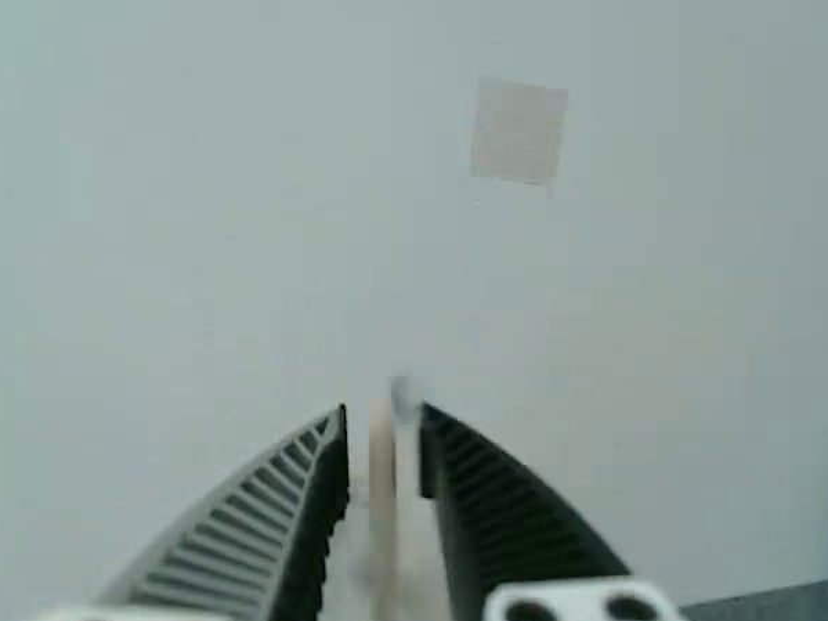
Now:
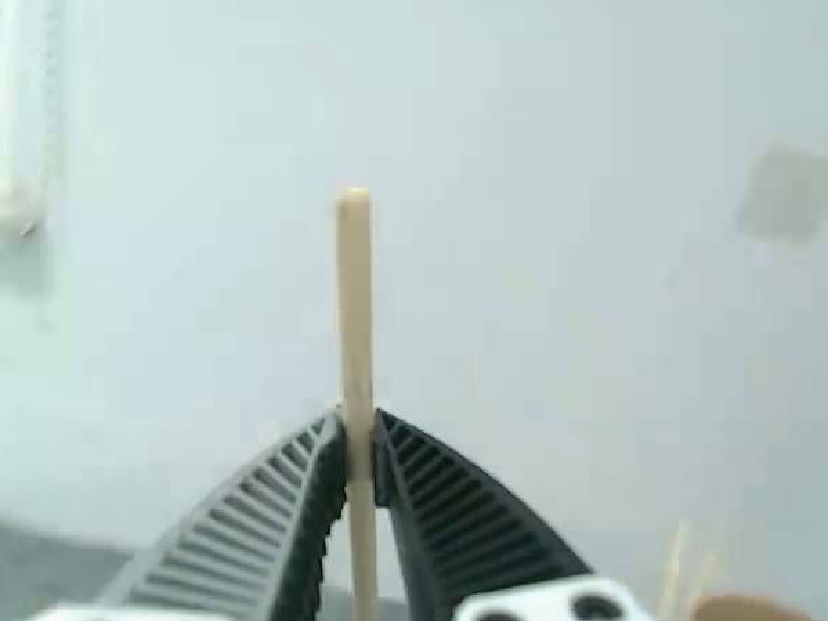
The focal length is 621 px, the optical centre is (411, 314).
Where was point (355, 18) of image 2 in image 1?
out of view
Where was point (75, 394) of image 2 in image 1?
out of view
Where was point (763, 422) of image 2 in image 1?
[532, 416]
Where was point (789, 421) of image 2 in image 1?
[558, 407]
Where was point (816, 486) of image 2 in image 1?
[599, 468]
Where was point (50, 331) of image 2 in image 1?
out of view
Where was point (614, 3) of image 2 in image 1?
out of view
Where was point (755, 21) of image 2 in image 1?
out of view
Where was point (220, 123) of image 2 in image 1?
out of view
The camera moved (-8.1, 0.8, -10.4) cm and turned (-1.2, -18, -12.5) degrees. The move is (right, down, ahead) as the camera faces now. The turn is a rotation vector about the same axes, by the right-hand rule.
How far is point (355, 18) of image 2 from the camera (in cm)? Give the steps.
In image 1: out of view, so can't triangulate
Depth by eye ≈ 46.8 cm
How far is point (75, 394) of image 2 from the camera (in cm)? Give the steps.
In image 1: out of view, so can't triangulate
Depth by eye ≈ 60.0 cm
